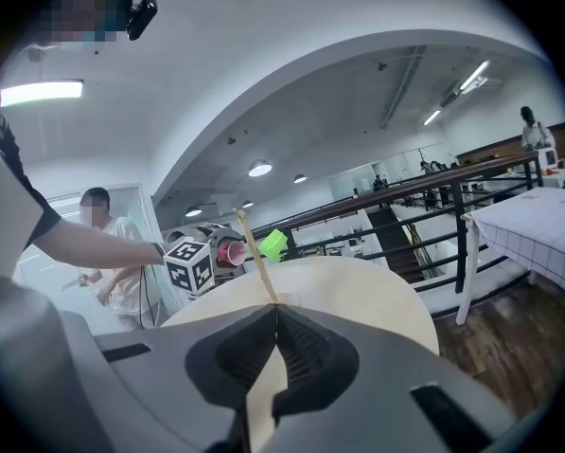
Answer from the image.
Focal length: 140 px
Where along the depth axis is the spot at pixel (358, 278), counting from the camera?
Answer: about 43.5cm
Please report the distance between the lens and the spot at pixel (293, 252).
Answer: about 110.7cm
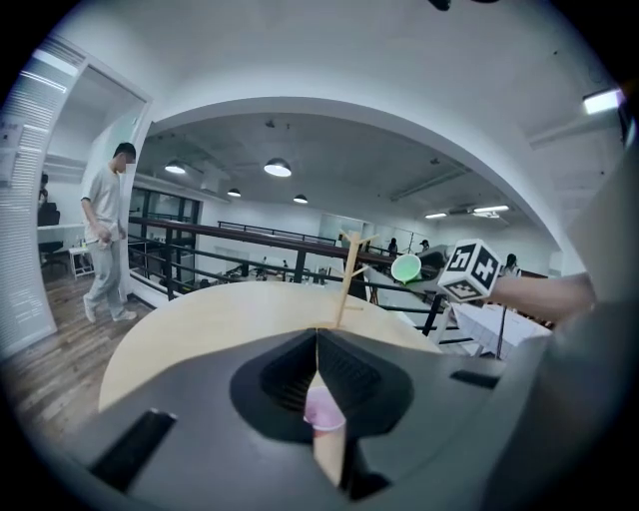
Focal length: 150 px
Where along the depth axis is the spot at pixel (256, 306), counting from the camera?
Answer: about 52.6cm
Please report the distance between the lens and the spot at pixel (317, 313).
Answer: about 56.4cm
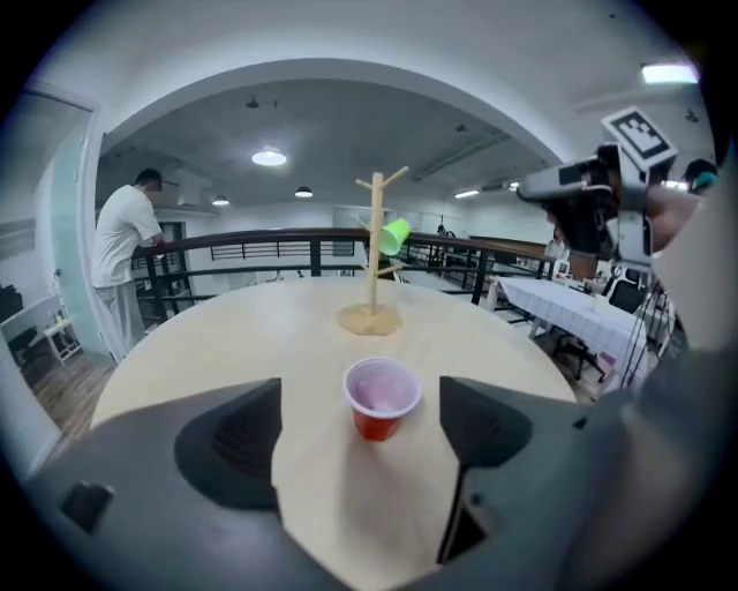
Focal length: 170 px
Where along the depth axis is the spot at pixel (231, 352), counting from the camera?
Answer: about 26.7cm
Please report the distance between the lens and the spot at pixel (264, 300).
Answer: about 49.9cm
